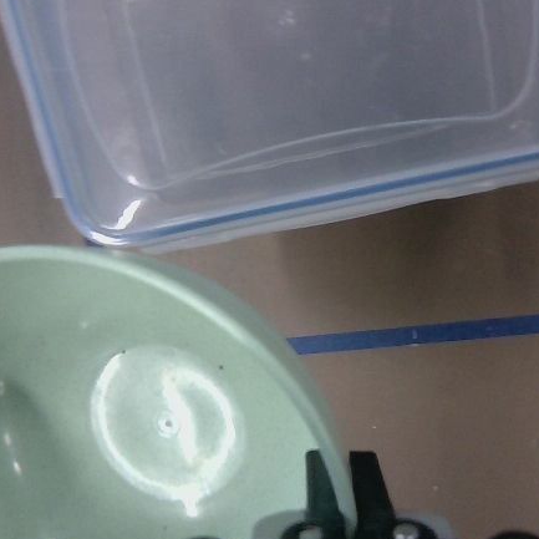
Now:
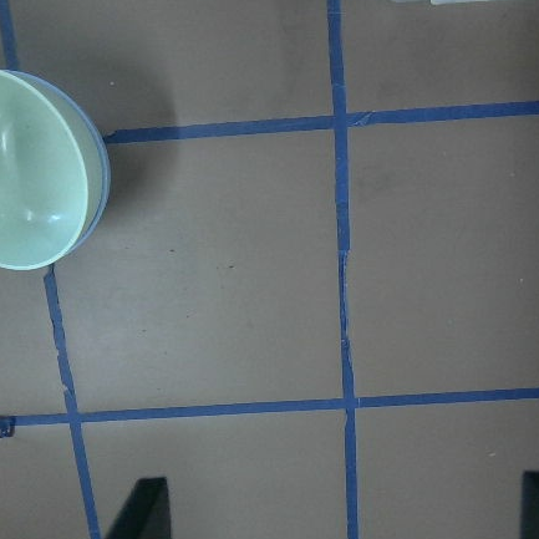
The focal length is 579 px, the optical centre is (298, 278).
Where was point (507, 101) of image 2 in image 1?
[348, 331]
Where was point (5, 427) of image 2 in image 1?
out of view
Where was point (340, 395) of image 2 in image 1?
out of view
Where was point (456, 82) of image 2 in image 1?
[270, 309]
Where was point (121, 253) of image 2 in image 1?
out of view
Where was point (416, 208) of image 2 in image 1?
hidden
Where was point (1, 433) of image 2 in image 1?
out of view
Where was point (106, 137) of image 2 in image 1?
out of view
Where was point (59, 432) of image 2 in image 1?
out of view
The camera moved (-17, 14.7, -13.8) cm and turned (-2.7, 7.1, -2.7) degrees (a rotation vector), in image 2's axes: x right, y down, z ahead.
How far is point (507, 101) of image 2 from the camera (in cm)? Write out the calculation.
Match in image 1: (348, 331)
Lens distortion: small
Without the rotation = (348, 331) rotated by (2.7, -7.1, 2.7) degrees = (274, 304)
Disparity in x = 274 - 507 = -233 px
Pixels from centre = 274 - 298 = -24 px
Depth = (focal length × move right - pixels from centre × move ahead) / disparity = (579 × (-17) - (-24) × (-13.8)) / (-233) = (-9843 - 331.2) / (-233) = -10174.2 / (-233) = 43.7 cm
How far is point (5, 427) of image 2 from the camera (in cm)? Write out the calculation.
Match in image 1: out of view, so can't triangulate
Depth ≈ 51.9 cm
